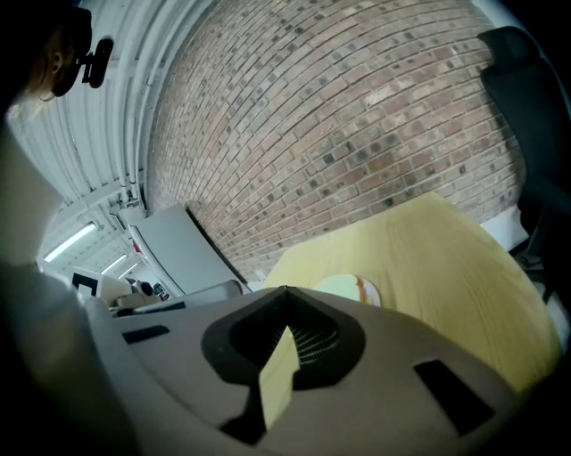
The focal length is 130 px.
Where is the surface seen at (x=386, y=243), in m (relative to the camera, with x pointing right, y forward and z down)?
(0.240, 0.280, 0.045)

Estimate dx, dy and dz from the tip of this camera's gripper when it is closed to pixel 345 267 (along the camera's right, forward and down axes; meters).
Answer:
(0.152, 0.203, 0.052)

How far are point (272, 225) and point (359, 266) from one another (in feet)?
2.261

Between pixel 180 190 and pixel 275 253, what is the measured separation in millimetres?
1268

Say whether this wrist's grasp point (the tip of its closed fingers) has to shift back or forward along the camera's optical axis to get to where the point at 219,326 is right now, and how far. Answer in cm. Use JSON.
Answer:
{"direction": "back", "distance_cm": 5.0}

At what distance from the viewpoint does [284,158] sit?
0.648m

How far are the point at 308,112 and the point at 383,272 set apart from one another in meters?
0.655

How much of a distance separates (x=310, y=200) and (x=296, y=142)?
30.3 cm

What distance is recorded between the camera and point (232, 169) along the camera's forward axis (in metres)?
0.818

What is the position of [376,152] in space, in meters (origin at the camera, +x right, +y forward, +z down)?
(0.375, 0.462, -0.303)

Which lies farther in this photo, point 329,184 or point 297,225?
point 297,225

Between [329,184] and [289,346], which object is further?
[329,184]

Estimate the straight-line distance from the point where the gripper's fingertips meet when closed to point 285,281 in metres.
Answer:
0.348

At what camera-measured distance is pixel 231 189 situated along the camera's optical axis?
0.906 metres

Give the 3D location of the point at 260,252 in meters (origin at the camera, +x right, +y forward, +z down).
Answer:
(-0.220, 1.116, 0.233)

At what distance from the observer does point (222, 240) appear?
1308 mm

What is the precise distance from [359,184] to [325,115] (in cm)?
34.3

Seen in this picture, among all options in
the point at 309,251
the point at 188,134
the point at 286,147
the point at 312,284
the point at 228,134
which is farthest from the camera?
the point at 188,134

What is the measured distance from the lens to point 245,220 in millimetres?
999

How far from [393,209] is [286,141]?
1.801ft

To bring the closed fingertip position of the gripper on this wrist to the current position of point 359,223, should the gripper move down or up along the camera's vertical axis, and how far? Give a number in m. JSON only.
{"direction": "up", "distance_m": 0.060}

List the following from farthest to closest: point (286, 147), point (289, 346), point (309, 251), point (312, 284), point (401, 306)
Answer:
point (286, 147) > point (309, 251) > point (312, 284) > point (289, 346) > point (401, 306)

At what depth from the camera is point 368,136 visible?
0.446 metres

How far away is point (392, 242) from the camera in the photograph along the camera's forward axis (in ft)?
0.885

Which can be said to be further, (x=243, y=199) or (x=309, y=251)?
(x=243, y=199)

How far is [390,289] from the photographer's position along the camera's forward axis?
186mm

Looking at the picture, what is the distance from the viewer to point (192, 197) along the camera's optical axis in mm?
1200
